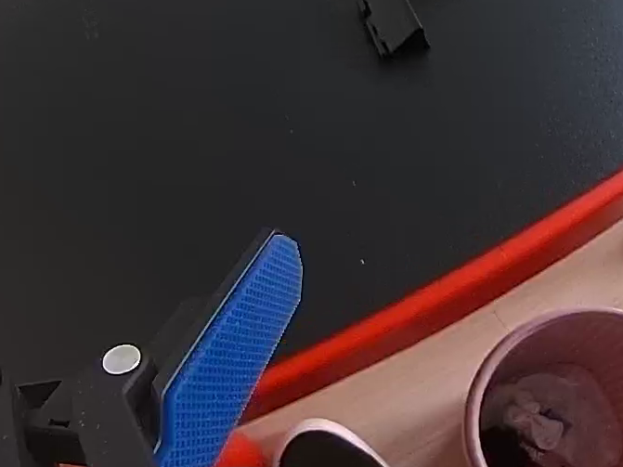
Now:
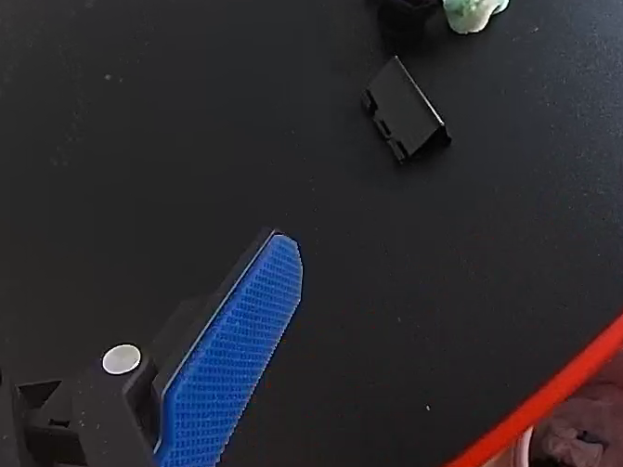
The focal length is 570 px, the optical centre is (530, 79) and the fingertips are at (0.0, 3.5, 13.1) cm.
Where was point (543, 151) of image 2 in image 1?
[509, 68]
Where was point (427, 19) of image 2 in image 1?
out of view
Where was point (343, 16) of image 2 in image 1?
out of view
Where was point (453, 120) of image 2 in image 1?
[433, 32]
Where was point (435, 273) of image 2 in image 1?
[396, 152]
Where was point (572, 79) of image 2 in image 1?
[547, 16]
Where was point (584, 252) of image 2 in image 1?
[532, 156]
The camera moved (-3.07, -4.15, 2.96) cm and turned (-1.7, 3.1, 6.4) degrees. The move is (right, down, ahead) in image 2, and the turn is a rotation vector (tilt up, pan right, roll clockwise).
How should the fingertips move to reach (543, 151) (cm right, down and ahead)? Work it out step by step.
Match in image 1: (509, 68)
Lens distortion: small
Corrected for the turn = (509, 68) rotated by (1.7, -3.1, -6.4) degrees = (476, 55)
Disparity in y = 55 - 151 = -96 px
Pixels from centre = 55 - 79 = -24 px
Depth = (focal length * move down - pixels from centre * move ahead) / disparity = (570 * (-4.15) - (-24) * 2.96) / (-96) = (-2365.5 - (-71.04)) / (-96) = -2294.46 / (-96) = 23.9 cm
Right of the camera = (x - centre x) * depth / focal length = (543 - 530) * 23.9 / 570 = 0.5 cm
Down from the camera = (y - centre y) * depth / focal length = (151 - 79) * 23.9 / 570 = 3.0 cm
From the fingertips = (right, down, depth) - fingertips = (0.5, 3.0, 23.9) - (0.0, 3.5, 13.1) = (0.5, -0.5, 10.8) cm
Between the fingers? no
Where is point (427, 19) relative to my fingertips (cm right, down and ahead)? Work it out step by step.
Match in image 1: out of view, so can't triangulate
Depth by eye ~ 25.5 cm
Right of the camera = (x - centre x) * depth / focal length = (427 - 530) * 25.5 / 570 = -4.6 cm
Down from the camera = (y - centre y) * depth / focal length = (19 - 79) * 25.5 / 570 = -2.7 cm
From the fingertips = (right, down, depth) - fingertips = (-4.6, -2.7, 25.5) - (0.0, 3.5, 13.1) = (-4.6, -6.2, 12.4) cm
Between the fingers? no
